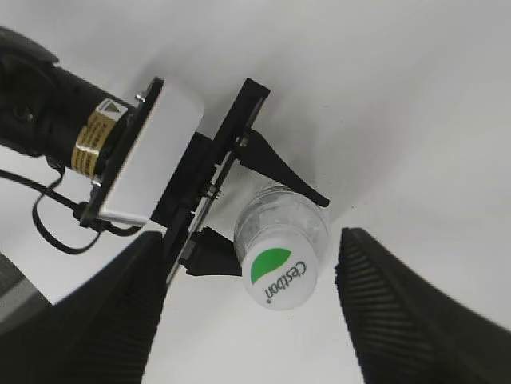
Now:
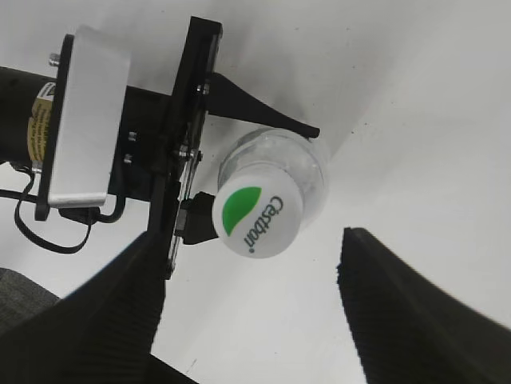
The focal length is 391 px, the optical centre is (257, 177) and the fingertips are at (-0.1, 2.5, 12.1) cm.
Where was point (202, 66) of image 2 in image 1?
[244, 120]
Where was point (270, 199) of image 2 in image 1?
[296, 263]
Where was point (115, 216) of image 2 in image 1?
[130, 231]
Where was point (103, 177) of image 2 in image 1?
[151, 203]
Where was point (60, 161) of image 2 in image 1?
[120, 182]
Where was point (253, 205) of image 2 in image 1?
[280, 264]
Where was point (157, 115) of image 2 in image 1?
[197, 154]
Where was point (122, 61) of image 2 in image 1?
[196, 112]
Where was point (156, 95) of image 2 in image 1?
[201, 136]
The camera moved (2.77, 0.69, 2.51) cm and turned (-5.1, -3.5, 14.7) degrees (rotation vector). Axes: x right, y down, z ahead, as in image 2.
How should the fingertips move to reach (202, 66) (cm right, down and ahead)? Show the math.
Match in image 1: (244, 120)
Lens distortion: small
Without the rotation = (244, 120) rotated by (5.1, 3.5, -14.7) degrees = (249, 87)
Shift in x = 249 - 202 = 47 px
Pixels from centre = 249 - 257 = -8 px
Depth = (focal length * move right - pixels from centre * move ahead) / shift = (391 * 2.77 - (-8) * 2.51) / 47 = (1083.07 - (-20.08)) / 47 = 1103.15 / 47 = 23.5 cm
Right of the camera = (x - centre x) * depth / focal length = (202 - 257) * 23.5 / 391 = -3.3 cm
Down from the camera = (y - centre y) * depth / focal length = (66 - 177) * 23.5 / 391 = -6.7 cm
From the fingertips = (right, down, depth) - fingertips = (-3.3, -6.7, 23.5) - (-0.1, 2.5, 12.1) = (-3.2, -9.2, 11.4) cm
Between the fingers? no
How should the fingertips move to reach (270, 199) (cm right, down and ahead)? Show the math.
Match in image 1: (296, 263)
Lens distortion: small
Without the rotation = (296, 263) rotated by (5.1, 3.5, -14.7) degrees = (335, 213)
Shift in x = 335 - 270 = 65 px
Pixels from centre = 335 - 257 = 78 px
Depth = (focal length * move right - pixels from centre * move ahead) / shift = (391 * 2.77 - 78 * 2.51) / 65 = (1083.07 - 195.78) / 65 = 887.29 / 65 = 13.7 cm
Right of the camera = (x - centre x) * depth / focal length = (270 - 257) * 13.7 / 391 = 0.5 cm
Down from the camera = (y - centre y) * depth / focal length = (199 - 177) * 13.7 / 391 = 0.8 cm
From the fingertips = (right, down, depth) - fingertips = (0.5, 0.8, 13.7) - (-0.1, 2.5, 12.1) = (0.6, -1.7, 1.6) cm
Between the fingers? no
